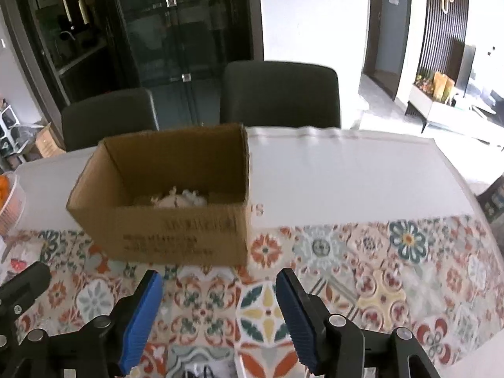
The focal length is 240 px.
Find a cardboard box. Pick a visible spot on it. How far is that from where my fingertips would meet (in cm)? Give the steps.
Where the fingertips would meet: at (220, 279), depth ≈ 12.9 cm
Cardboard box: at (131, 168), depth ≈ 40.0 cm
Forward = object depth - fingertip depth = 40.0 - 12.9 = 27.1 cm
Right of the fingertips ≈ -15.4 cm
Down from the fingertips ≈ -11.4 cm
Total distance = √(forward² + right² + down²) = √(27.1² + (-15.4)² + (-11.4)²) = 33.2 cm
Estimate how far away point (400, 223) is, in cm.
36.0
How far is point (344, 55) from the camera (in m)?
1.02
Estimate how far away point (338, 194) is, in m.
0.42
